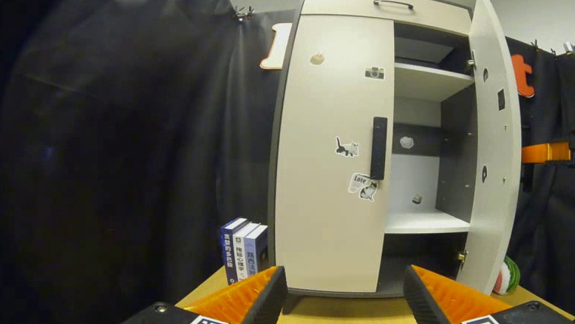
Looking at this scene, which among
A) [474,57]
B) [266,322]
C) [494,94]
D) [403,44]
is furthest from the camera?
[403,44]

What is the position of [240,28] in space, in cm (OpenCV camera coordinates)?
(-28.6, -76.1, 102.3)

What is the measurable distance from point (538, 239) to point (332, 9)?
1.373m

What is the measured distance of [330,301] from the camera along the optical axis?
0.619 metres

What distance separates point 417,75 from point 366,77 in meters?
0.174

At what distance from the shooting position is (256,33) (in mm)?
1018

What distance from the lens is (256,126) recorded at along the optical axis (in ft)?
3.334

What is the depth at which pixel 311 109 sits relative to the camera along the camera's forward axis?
0.500 m

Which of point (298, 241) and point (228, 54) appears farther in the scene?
point (228, 54)

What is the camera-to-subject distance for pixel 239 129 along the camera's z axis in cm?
103.1

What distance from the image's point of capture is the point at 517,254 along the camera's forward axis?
2.017 feet

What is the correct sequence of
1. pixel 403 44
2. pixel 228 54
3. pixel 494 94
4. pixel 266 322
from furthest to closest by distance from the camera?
pixel 228 54, pixel 403 44, pixel 494 94, pixel 266 322

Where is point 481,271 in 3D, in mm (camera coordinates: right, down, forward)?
(377, 263, 310)

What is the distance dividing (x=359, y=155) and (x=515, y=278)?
68.2 centimetres

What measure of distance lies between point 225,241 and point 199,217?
30.6 cm

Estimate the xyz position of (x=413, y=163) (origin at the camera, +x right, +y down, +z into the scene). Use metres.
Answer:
(0.434, 0.003, 0.736)

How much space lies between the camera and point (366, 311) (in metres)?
0.548

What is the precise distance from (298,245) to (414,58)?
2.604 feet

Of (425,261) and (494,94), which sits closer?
(494,94)

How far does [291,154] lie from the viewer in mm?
510

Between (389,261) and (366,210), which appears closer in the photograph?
(366,210)

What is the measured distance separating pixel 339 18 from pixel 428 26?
0.788ft

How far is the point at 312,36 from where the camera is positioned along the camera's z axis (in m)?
0.506
